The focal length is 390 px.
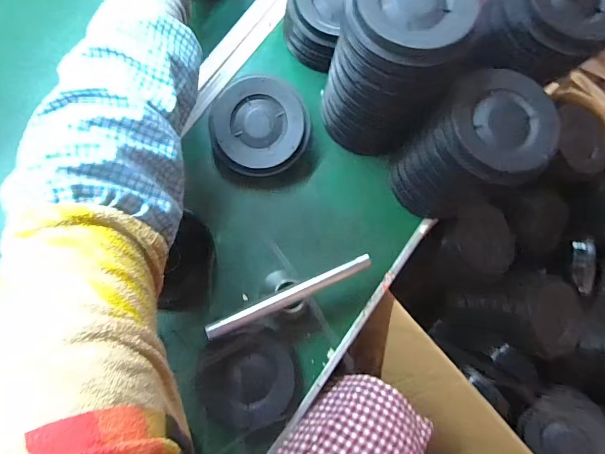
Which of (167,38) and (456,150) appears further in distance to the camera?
(456,150)

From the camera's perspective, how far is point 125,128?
0.30 metres

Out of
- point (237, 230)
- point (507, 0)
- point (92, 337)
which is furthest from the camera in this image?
point (237, 230)

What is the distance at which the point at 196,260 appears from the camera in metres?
0.48

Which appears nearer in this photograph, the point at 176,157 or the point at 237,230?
the point at 176,157

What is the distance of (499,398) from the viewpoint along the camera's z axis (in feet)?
2.03

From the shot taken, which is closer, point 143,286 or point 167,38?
point 143,286

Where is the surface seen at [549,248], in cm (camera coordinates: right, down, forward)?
(39.0, 3.5, 66.3)

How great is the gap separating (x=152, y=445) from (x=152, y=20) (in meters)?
0.33

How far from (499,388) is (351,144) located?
43.7cm

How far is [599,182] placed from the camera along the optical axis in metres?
0.66

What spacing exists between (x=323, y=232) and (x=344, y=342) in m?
0.14

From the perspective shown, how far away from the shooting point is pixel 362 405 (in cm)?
47.6

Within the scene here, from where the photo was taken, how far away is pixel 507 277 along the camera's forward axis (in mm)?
628

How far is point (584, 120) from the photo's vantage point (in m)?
0.65

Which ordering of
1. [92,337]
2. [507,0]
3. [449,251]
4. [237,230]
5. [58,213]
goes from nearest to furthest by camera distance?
1. [92,337]
2. [58,213]
3. [507,0]
4. [237,230]
5. [449,251]

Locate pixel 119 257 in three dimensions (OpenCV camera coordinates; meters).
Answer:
(-0.123, 0.020, 0.251)

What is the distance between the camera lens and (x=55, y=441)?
160mm

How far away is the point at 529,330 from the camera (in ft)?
2.03

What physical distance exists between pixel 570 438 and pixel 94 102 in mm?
759

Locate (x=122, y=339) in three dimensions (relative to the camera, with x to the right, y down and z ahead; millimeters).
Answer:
(-106, 66, 218)

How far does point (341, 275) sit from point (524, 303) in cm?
33.9

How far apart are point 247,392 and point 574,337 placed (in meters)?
0.51
